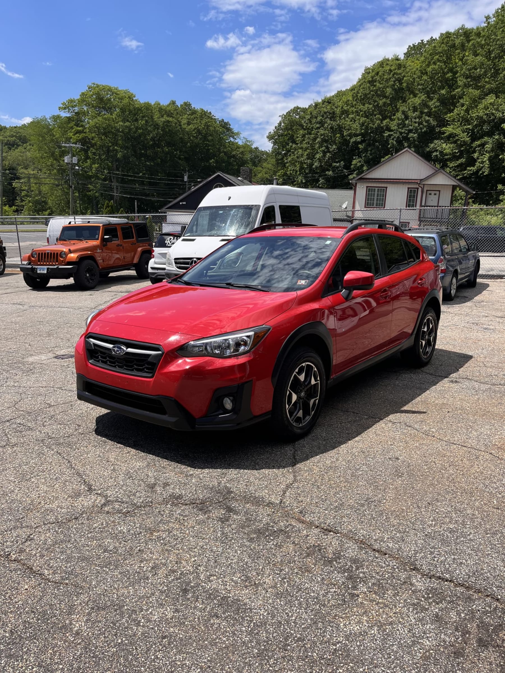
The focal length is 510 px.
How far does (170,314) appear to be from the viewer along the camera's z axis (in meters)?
3.83

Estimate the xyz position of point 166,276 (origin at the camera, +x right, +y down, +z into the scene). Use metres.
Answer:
(-2.08, -1.45, 12.27)

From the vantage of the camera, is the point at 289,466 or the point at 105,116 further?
the point at 105,116

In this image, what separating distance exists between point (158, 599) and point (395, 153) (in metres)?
56.7

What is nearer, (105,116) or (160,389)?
(160,389)

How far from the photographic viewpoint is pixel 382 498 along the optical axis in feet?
10.4

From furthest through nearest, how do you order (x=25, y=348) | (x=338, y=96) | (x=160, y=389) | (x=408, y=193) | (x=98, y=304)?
(x=338, y=96) > (x=408, y=193) > (x=98, y=304) > (x=25, y=348) > (x=160, y=389)

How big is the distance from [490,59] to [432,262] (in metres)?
63.1

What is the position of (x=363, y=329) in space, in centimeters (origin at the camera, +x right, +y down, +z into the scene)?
(102, -7, 470)

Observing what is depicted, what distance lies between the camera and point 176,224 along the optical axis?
18.9 meters

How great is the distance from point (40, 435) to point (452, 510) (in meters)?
3.12

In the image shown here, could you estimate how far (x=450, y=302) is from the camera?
36.5 ft

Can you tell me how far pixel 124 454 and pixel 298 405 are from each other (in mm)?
1361

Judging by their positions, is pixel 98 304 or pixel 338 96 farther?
pixel 338 96

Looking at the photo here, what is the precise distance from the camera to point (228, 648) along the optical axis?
2033 mm

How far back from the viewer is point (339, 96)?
7000 centimetres

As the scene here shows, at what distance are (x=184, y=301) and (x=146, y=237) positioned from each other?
13.0 m

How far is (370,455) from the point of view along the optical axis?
377cm

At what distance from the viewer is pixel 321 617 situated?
2.19m

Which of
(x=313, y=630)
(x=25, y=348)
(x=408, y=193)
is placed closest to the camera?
(x=313, y=630)

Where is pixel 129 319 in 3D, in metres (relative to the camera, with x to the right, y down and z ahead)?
(-0.94, -0.13, 3.87)

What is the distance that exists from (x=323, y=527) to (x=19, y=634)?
157 centimetres

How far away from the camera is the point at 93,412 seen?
181 inches
